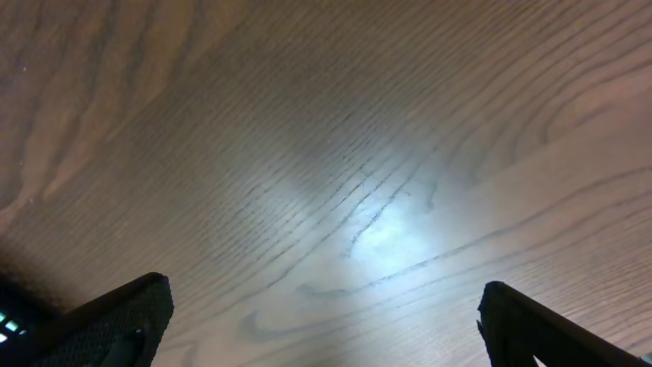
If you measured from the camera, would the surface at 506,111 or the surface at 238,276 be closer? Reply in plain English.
Measured from the camera, the closer of the surface at 506,111 and the surface at 238,276 is the surface at 506,111.
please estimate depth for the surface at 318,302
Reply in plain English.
The distance between the camera and the surface at 318,302 comes out to 28.8 centimeters.
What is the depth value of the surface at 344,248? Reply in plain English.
Looking through the camera, the surface at 344,248 is about 26.1 centimeters away.
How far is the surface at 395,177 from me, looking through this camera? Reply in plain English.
From where the picture was taken, the surface at 395,177 is about 23.3 centimeters away.
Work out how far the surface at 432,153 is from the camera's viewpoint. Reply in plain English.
The z-distance from the camera to the surface at 432,153 is 22.5 centimeters.
